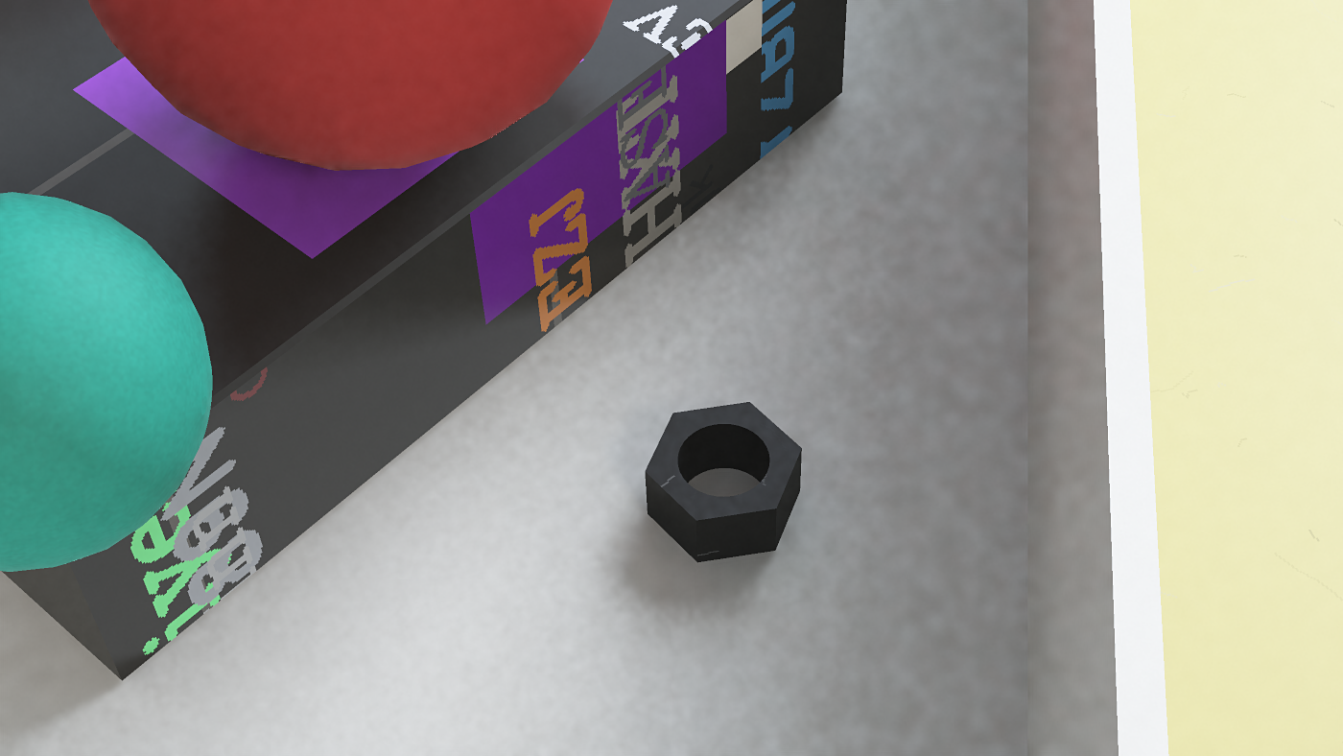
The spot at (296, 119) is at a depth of 24.0cm.
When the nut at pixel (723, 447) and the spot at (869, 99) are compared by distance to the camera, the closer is the nut at pixel (723, 447).
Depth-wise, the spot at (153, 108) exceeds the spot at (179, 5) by 5.7cm.
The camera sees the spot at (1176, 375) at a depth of 29.9cm.
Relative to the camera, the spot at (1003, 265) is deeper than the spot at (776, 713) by 5.1cm.
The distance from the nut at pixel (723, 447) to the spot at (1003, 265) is 6.0cm.
